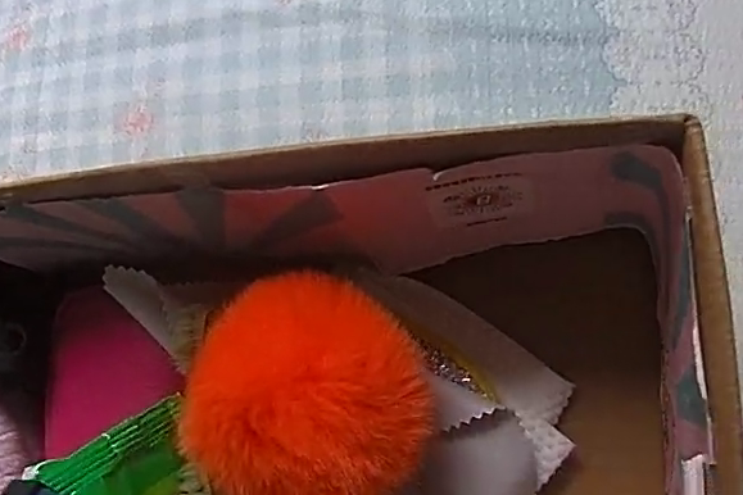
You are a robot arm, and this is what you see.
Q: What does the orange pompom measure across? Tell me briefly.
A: About 7.0 centimeters.
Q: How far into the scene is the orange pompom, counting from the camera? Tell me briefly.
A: 20.3 centimeters or so.
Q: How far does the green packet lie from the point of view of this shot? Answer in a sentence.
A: That's 22.0 centimeters.
